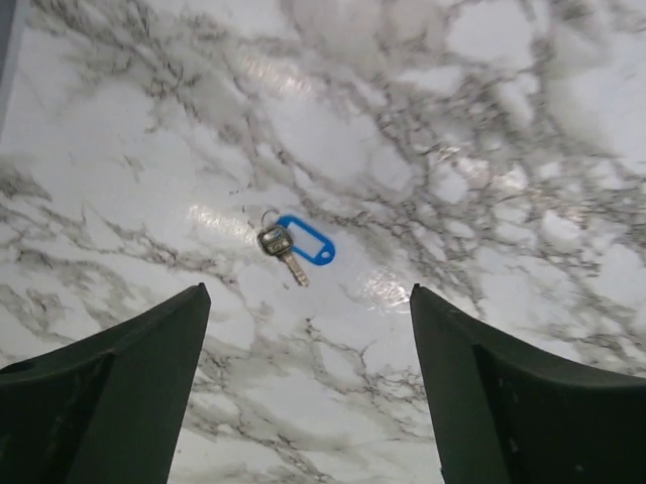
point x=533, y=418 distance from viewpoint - 6.4 centimeters.
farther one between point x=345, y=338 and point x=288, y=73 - Point x=345, y=338.
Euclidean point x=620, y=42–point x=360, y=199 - 19.0 centimeters.
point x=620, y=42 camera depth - 24.7 centimeters.
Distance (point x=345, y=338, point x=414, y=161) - 14.6 centimeters.
